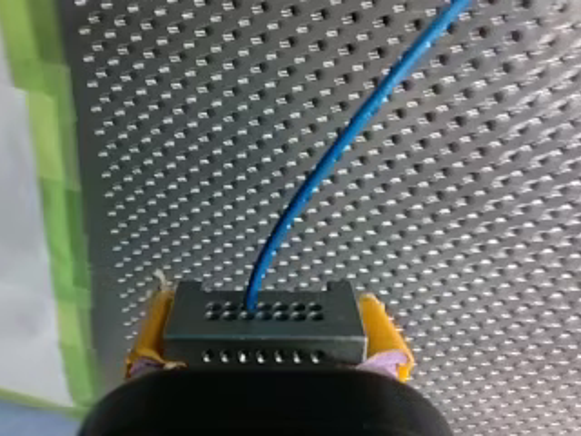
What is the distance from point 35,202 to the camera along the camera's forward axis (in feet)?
1.637

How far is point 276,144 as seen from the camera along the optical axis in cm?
42.1

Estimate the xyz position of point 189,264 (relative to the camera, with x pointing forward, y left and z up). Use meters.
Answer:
(0.505, 0.094, -0.043)

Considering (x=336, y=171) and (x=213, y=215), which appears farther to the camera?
(x=213, y=215)

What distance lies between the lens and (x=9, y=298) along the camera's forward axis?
1.933 ft

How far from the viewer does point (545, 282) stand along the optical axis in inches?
17.66

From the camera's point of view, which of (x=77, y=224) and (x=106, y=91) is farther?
(x=77, y=224)

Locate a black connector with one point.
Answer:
(264,327)

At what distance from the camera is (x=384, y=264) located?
466mm

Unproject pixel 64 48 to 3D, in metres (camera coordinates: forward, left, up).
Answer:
(0.407, 0.170, 0.128)

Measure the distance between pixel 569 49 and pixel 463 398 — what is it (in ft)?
1.095

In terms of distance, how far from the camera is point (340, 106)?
1.313 feet

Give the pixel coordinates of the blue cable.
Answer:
[340, 151]

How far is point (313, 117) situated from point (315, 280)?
15.6 cm

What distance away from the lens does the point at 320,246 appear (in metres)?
0.467

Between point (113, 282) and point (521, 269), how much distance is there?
37.2 centimetres

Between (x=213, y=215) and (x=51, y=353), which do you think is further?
(x=51, y=353)

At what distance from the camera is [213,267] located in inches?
19.79

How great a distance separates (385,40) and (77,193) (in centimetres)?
29.4
